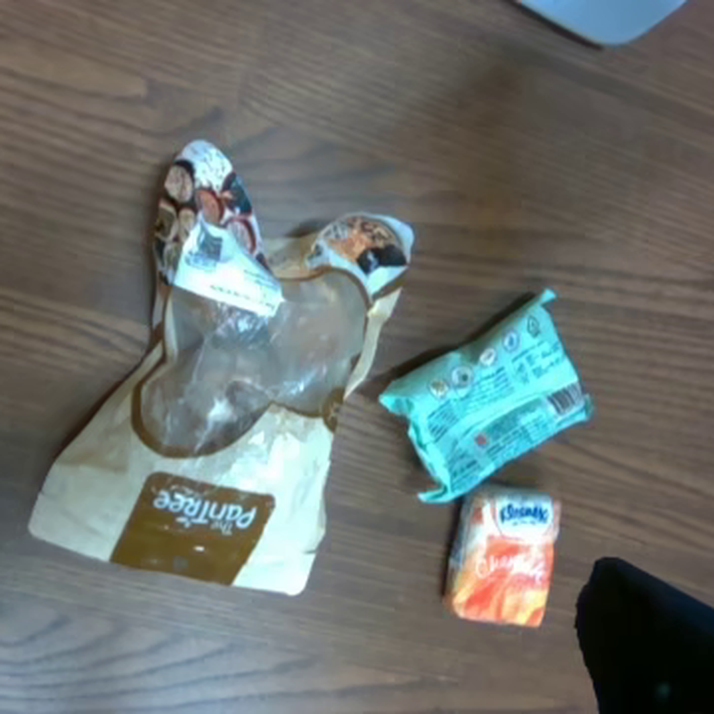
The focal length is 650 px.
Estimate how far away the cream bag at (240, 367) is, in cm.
33.6
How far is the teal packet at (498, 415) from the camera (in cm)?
36.5
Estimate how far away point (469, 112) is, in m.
0.363
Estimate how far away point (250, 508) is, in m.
0.326
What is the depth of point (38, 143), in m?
0.325
